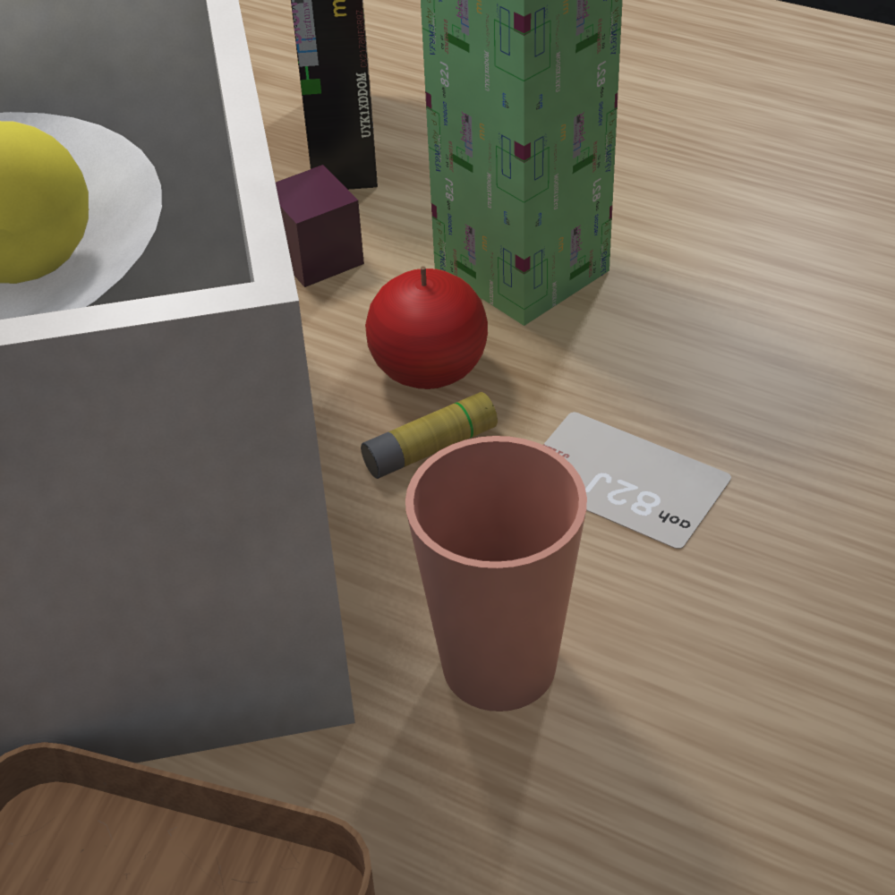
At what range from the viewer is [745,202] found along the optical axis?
2.835ft

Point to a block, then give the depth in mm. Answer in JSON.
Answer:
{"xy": [319, 225], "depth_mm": 803}

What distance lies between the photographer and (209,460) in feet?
1.659

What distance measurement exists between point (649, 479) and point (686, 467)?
19 mm

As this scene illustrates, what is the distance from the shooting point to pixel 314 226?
31.58 inches

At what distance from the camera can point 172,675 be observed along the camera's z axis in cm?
57.8

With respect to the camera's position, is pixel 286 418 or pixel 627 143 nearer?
pixel 286 418

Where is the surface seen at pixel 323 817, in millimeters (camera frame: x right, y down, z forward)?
(-45, 135, 560)

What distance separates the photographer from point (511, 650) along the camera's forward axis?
0.588m

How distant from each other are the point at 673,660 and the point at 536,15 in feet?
0.940

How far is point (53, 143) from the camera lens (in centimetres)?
56.3

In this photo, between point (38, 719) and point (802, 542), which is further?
point (802, 542)

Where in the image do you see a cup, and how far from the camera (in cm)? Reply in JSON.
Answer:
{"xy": [499, 600], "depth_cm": 56.1}

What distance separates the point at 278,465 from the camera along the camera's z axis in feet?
1.685

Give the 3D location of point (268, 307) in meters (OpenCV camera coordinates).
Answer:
(-0.054, -0.043, 0.467)

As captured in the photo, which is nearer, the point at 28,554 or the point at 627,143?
the point at 28,554

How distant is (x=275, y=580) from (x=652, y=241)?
375 millimetres

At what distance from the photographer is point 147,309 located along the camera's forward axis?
467mm

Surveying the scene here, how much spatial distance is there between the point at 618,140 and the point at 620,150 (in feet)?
0.037
